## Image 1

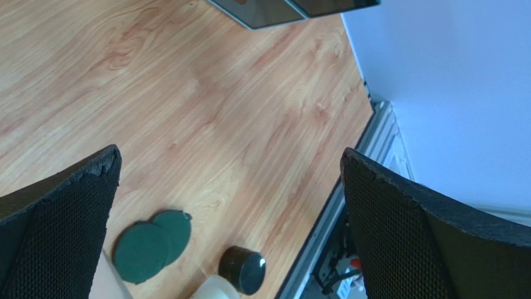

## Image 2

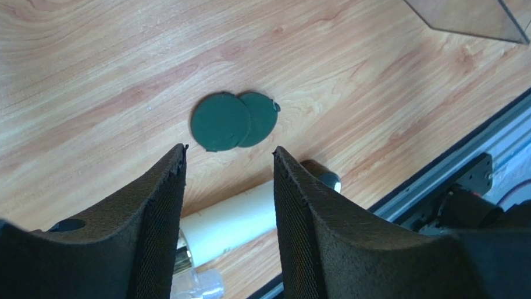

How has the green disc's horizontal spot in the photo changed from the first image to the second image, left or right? Right
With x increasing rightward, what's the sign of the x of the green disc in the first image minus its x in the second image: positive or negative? Negative
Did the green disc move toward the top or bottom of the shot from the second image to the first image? Bottom
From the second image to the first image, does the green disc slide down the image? Yes
